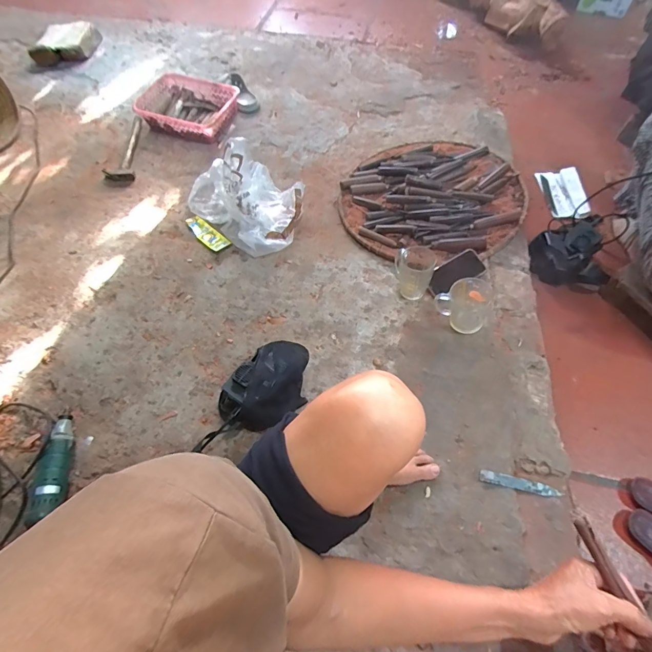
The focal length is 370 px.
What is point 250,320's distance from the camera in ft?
2.86

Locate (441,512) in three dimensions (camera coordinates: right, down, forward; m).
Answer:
(0.203, 0.327, 0.648)

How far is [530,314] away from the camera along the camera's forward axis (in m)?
0.84

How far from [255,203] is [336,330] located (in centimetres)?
43.6

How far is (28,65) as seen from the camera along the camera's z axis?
130.7 centimetres

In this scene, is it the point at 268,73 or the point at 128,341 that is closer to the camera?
the point at 128,341

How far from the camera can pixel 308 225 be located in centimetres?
103.9

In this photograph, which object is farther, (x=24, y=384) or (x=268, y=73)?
(x=268, y=73)

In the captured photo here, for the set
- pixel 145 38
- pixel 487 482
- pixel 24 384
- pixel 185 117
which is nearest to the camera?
pixel 487 482

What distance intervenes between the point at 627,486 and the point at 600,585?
0.46 meters

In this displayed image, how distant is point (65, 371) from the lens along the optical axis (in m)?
0.77

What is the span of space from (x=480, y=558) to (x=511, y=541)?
0.200 feet

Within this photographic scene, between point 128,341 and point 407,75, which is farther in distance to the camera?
point 407,75

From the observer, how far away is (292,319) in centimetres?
87.9

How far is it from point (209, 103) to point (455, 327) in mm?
1109

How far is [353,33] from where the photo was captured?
1603 mm

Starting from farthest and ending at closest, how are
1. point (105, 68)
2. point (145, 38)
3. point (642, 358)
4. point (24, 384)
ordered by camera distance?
1. point (145, 38)
2. point (105, 68)
3. point (642, 358)
4. point (24, 384)

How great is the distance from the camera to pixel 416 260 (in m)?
0.85

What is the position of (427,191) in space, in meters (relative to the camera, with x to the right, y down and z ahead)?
(0.280, -0.370, 1.022)

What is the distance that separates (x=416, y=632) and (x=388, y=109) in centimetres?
142.4

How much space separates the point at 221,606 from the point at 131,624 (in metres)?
0.04

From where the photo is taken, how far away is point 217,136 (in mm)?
1209

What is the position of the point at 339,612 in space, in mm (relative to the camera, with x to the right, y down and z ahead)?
(13, 275, 354)
